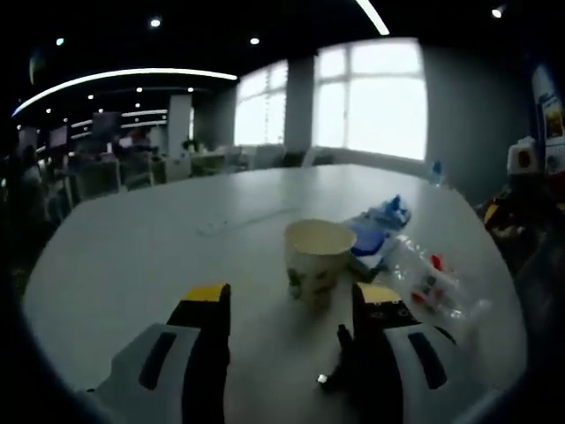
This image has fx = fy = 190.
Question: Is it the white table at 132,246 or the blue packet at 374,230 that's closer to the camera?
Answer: The white table.

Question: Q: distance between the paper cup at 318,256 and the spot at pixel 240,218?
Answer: ~11.5 inches.

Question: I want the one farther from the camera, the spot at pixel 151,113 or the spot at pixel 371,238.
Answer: The spot at pixel 151,113.

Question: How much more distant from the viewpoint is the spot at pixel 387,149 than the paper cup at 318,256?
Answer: ~78.5 inches.

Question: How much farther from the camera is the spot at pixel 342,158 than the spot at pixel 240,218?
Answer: ~86.3 inches.

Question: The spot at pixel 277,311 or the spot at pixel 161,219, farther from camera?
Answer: The spot at pixel 161,219.

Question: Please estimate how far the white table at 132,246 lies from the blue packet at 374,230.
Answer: ~18.5 inches.

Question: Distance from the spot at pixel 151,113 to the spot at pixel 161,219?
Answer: ~236.3 inches.

